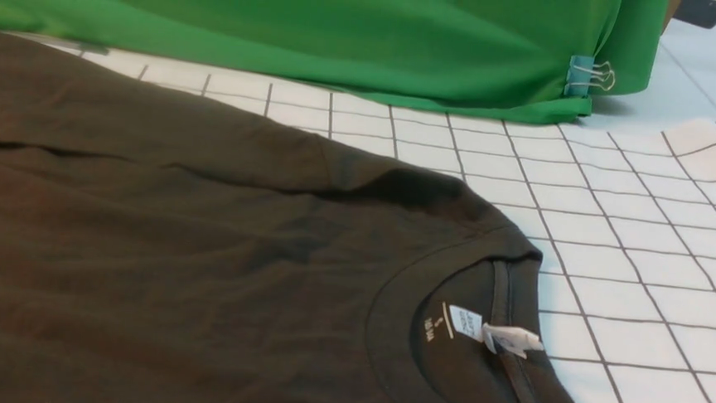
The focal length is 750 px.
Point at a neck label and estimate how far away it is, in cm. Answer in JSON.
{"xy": [508, 335], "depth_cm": 38.4}
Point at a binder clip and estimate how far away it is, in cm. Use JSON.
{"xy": [589, 77], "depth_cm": 66.7}
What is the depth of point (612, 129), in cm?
67.3
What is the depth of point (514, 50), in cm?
64.4
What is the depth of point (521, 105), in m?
0.670
